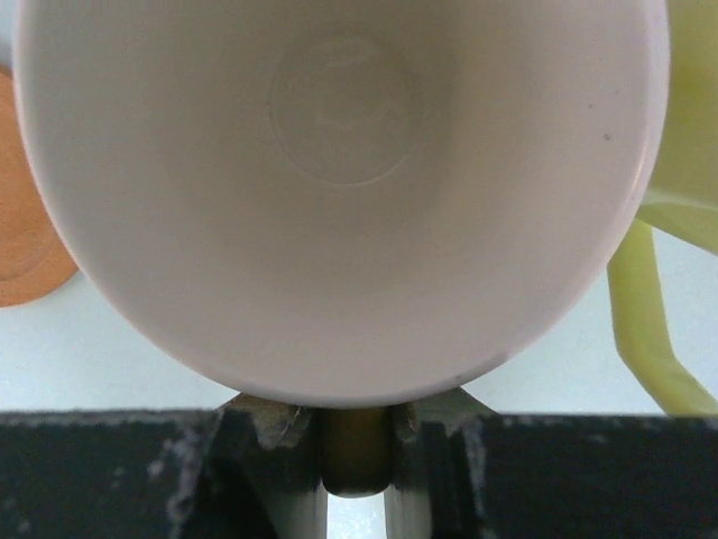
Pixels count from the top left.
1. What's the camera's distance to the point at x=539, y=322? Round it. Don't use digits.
Seven centimetres
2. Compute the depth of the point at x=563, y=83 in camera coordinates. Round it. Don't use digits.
Eight centimetres
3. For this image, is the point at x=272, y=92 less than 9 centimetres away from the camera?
No
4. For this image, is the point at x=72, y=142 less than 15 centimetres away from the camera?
Yes
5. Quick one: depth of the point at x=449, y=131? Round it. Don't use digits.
Eleven centimetres
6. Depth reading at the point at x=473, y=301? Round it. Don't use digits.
Eight centimetres
